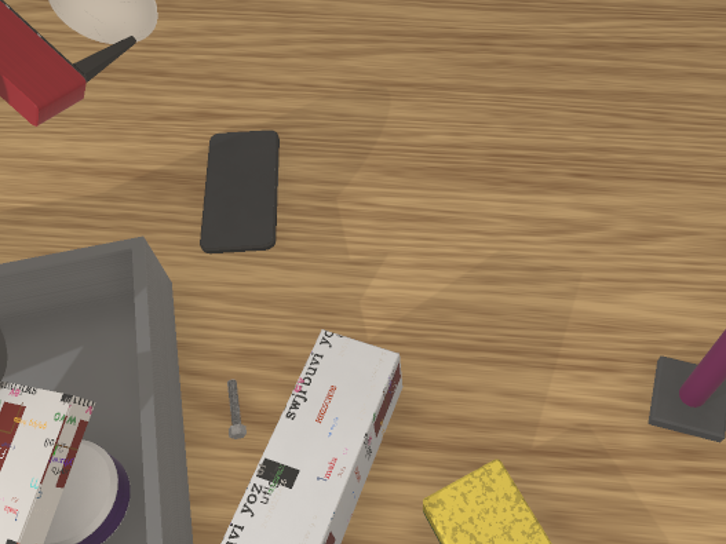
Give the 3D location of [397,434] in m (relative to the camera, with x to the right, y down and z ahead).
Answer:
(0.029, 0.135, 0.591)

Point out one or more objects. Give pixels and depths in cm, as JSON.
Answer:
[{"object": "phone", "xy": [241, 192], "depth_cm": 73.1}, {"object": "bolt", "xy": [234, 409], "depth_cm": 60.6}]

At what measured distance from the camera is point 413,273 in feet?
2.210

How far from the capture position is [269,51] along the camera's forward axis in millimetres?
847

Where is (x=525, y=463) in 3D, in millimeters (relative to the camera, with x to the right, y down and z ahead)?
(132, 156, 568)

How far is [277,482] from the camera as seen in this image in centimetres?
51.0

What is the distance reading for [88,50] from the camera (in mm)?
869

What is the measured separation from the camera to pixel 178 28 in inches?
34.60

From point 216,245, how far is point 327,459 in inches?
10.50

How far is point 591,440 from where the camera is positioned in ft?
1.880

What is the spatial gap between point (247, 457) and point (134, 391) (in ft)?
0.388

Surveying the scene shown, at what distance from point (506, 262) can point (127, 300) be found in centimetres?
35.2

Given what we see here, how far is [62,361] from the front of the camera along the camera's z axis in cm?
65.2

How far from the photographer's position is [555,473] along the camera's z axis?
0.561m
